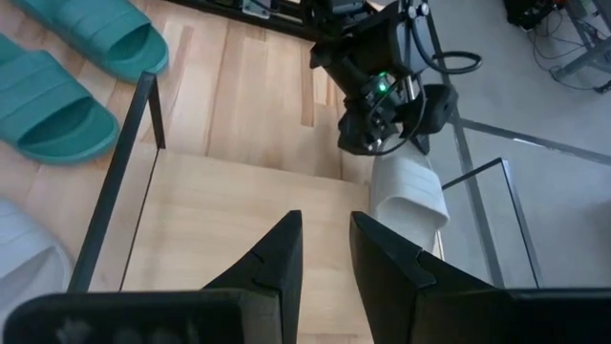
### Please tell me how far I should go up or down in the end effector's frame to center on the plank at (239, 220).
down by 133 mm

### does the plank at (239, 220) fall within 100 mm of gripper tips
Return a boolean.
false

